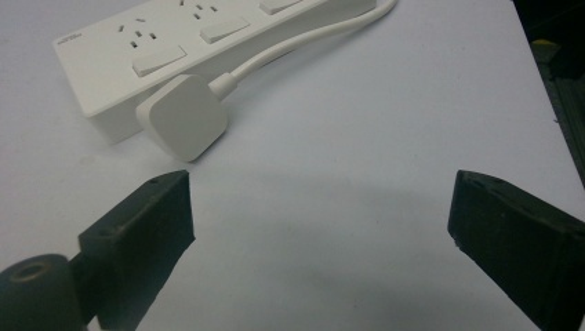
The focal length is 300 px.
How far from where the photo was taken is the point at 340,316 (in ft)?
0.395

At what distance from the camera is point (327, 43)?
22.2cm

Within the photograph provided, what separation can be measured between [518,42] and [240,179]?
22.1 centimetres

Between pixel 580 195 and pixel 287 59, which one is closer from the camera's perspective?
pixel 580 195

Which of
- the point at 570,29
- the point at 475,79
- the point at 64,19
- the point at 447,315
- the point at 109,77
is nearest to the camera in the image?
the point at 447,315

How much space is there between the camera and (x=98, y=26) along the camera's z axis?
8.11 inches

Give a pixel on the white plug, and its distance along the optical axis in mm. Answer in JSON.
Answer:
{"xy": [182, 116], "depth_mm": 150}

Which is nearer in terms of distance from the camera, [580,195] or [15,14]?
[580,195]

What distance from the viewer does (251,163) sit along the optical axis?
16.5cm

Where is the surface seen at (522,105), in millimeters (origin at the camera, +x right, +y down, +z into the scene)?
(140, -37, 180)

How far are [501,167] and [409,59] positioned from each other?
3.78 inches

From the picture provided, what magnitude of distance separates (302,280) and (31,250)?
13.1 cm

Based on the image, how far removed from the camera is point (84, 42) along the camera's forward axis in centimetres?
19.6

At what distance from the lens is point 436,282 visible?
0.126 m

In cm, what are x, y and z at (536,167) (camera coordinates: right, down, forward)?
(12.7, 0.1, 15.5)

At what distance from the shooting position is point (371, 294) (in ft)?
0.408

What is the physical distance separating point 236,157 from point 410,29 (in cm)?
17.0

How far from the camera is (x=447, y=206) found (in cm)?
14.5
